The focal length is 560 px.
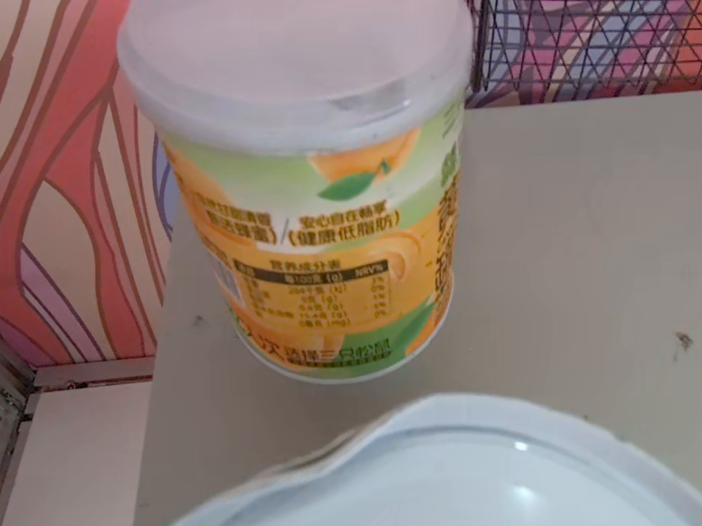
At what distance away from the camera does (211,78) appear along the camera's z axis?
119 millimetres

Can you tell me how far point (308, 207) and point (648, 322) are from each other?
0.12m

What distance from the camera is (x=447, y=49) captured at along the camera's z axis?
12.9 centimetres

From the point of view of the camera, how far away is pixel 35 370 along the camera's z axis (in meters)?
0.66

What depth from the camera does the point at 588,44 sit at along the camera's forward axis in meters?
0.42

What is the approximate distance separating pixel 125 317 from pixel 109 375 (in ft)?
0.24

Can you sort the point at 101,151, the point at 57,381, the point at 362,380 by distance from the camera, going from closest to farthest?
the point at 362,380 < the point at 101,151 < the point at 57,381

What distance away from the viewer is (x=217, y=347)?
0.19 metres

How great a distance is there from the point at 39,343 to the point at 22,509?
158 mm

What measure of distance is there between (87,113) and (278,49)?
0.38 meters

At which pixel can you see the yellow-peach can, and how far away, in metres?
(311, 181), 0.120 metres

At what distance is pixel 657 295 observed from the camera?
0.591 feet

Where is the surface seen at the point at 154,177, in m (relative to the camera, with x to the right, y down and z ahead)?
(-0.151, -0.061, 0.499)

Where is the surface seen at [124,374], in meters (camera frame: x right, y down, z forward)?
(-0.230, 0.113, 0.635)

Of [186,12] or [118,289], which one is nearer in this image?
[186,12]

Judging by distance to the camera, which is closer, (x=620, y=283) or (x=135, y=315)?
(x=620, y=283)

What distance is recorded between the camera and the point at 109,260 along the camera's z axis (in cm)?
55.6

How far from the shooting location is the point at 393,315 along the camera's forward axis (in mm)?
155
